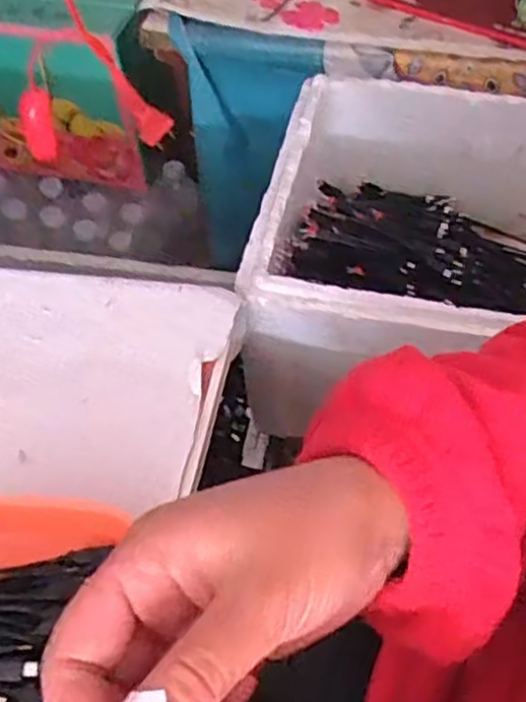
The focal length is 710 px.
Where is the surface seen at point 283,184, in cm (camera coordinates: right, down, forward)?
(2.3, -15.8, 67.4)

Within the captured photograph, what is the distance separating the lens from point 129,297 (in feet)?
1.861

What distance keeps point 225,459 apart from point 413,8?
571 millimetres

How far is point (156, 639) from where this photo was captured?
0.821 ft

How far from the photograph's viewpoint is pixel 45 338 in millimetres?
553

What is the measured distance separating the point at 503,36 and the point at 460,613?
0.661 m

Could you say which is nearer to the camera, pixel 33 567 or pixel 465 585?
pixel 465 585

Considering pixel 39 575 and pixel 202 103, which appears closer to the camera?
pixel 39 575

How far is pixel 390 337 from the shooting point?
0.577m

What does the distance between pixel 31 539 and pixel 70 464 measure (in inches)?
2.41

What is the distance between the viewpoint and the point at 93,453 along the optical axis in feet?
1.584

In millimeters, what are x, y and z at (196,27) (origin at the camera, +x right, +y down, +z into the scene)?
(-65, -343, 771)

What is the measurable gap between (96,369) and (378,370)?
29.4 centimetres

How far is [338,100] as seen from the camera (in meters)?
0.783

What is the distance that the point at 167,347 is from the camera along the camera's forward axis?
1.748 ft

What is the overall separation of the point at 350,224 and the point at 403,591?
1.440 ft

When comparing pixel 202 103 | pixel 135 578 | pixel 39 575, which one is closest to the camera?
pixel 135 578

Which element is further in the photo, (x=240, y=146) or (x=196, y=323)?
(x=240, y=146)

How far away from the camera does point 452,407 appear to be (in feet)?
0.861

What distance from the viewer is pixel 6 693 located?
0.360 meters

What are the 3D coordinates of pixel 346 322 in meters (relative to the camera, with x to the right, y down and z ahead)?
(0.071, -0.024, 0.577)

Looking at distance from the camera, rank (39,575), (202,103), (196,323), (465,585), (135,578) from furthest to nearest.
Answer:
(202,103)
(196,323)
(39,575)
(465,585)
(135,578)

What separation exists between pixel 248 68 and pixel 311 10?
0.322 feet
